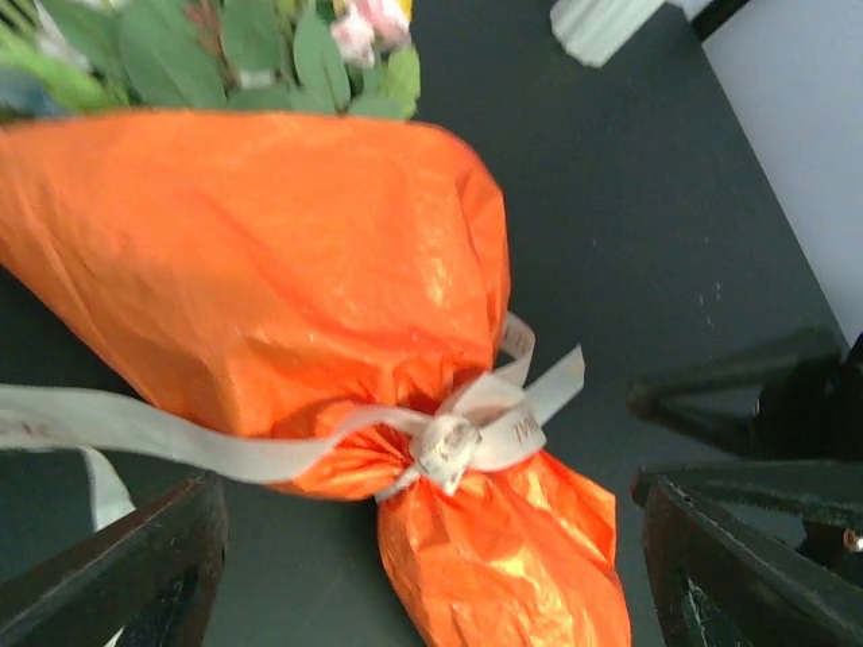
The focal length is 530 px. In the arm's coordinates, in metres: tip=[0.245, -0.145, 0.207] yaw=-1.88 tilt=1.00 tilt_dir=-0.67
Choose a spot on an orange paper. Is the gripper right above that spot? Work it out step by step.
Orange paper: pixel (277, 272)
Where the gripper would land: (244, 554)
Error right in the image ≈ -0.019 m, after correcting for the viewing angle (in raw pixels, the point is right of the landing spot)
Error up in the image ≈ 0.100 m
Image right, in the arm's axes = (cos(yaw), sin(yaw)) = (cos(-1.88), sin(-1.88)) = (-0.304, -0.953)
Image up, in the arm's axes = (-sin(yaw), cos(yaw)) = (0.953, -0.304)
Move = error right × image right + error up × image up = -0.019 × (-0.304, -0.953) + 0.100 × (0.953, -0.304) = (0.101, -0.012) m
Goal = tip + move = (0.245, -0.145) + (0.101, -0.012) = (0.346, -0.157) m
Distance to move = √(0.101² + (-0.012)²) = 0.102 m
Lined up (within 0.02 m)? 0.102 ≥ 0.02, so no
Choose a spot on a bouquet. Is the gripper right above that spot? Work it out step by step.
Bouquet: pixel (76, 57)
Where the gripper would land: (244, 554)
Error right in the image ≈ -0.113 m
Error up in the image ≈ 0.185 m
Image right, in the arm's axes = (cos(yaw), sin(yaw)) = (cos(-1.88), sin(-1.88)) = (-0.304, -0.953)
Image up, in the arm's axes = (-sin(yaw), cos(yaw)) = (0.953, -0.304)
Move = error right × image right + error up × image up = -0.113 × (-0.304, -0.953) + 0.185 × (0.953, -0.304) = (0.211, 0.051) m
Goal = tip + move = (0.245, -0.145) + (0.211, 0.051) = (0.456, -0.094) m
Distance to move = √(0.211² + 0.051²) = 0.217 m
Lined up (within 0.02 m)? 0.217 ≥ 0.02, so no
